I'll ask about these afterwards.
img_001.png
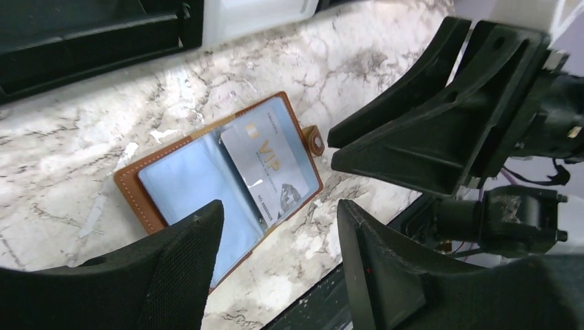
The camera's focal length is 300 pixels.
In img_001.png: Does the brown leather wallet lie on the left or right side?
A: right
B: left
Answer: B
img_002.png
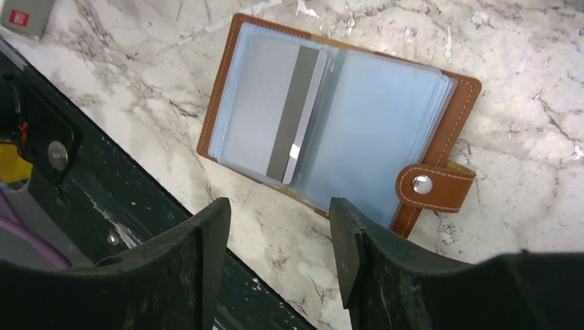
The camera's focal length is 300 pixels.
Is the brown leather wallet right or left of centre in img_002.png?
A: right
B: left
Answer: A
